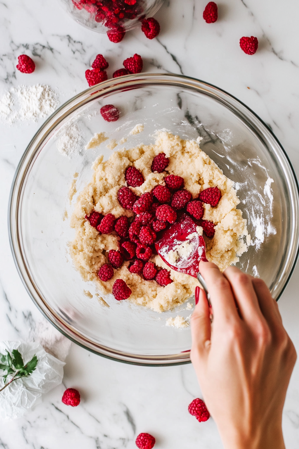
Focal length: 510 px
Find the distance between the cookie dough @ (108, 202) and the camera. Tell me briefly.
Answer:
53.5 centimeters.
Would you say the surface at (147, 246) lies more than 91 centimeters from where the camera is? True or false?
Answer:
false
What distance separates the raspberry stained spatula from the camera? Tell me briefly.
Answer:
Close to 52.4 centimeters.
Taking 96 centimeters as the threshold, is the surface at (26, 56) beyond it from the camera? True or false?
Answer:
false
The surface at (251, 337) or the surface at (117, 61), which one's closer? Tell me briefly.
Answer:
The surface at (251, 337) is closer to the camera.
